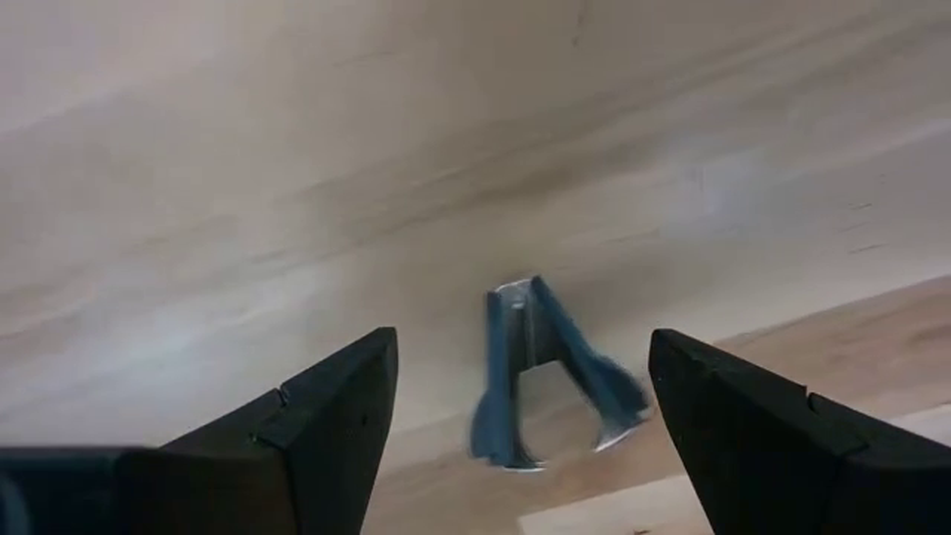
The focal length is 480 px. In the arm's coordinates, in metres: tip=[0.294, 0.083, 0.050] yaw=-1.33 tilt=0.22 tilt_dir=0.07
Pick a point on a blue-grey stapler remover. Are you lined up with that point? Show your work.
Blue-grey stapler remover: pixel (502, 379)
Where the gripper would land: (506, 316)
Gap right in the picture ≈ -0.002 m
Gap up in the picture ≈ -0.018 m
Picture right, in the arm's axes = (cos(yaw), sin(yaw)) = (cos(-1.33), sin(-1.33)) = (0.238, -0.971)
Picture up, in the arm's axes = (-sin(yaw), cos(yaw)) = (0.971, 0.238)
Move = gap right × picture right + gap up × picture up = -0.002 × (0.238, -0.971) + (-0.018) × (0.971, 0.238) = (-0.018, -0.002) m
Target = tip + move = (0.294, 0.083) + (-0.018, -0.002) = (0.276, 0.081) m
Distance to move = √((-0.018)² + (-0.002)²) = 0.018 m
Lined up (within 0.02 m)? 0.018 < 0.02, so yes
